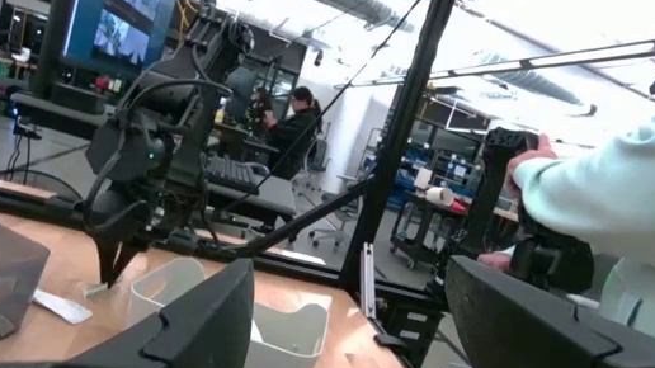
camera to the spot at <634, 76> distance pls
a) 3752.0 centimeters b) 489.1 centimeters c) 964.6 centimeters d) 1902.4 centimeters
b) 489.1 centimeters
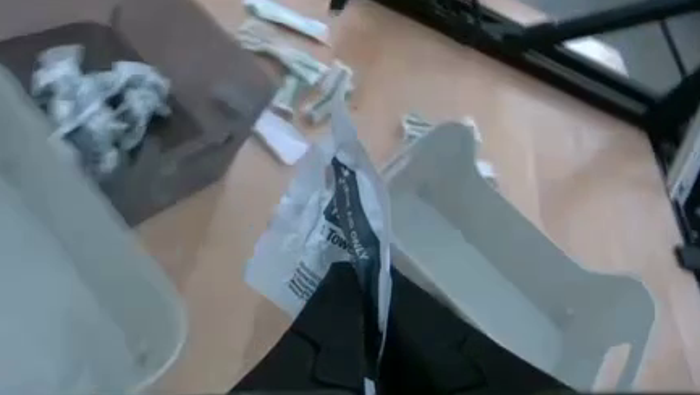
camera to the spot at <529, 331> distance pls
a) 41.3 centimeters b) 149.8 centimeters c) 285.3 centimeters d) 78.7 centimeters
a) 41.3 centimeters
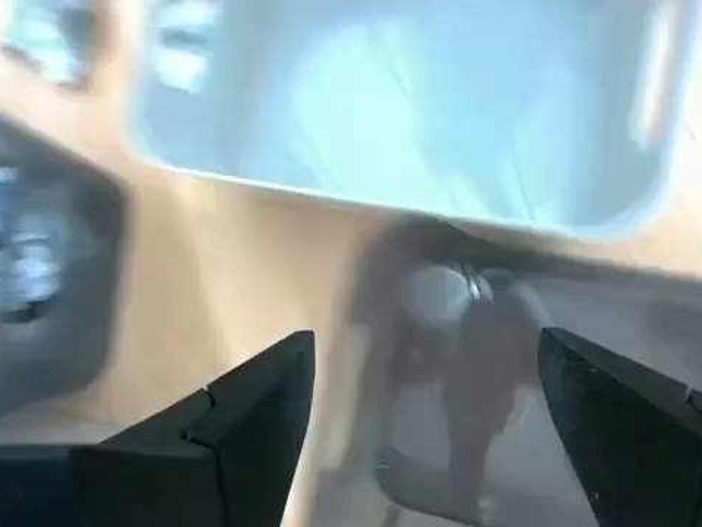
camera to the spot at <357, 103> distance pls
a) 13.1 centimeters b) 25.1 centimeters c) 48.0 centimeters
b) 25.1 centimeters
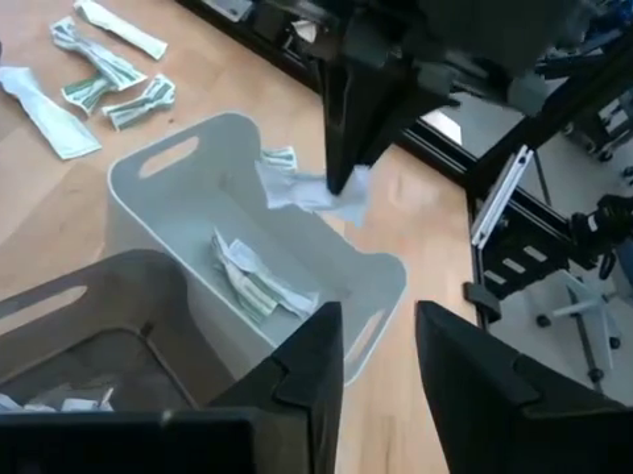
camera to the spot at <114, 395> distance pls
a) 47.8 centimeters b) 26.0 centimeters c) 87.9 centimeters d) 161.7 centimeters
b) 26.0 centimeters
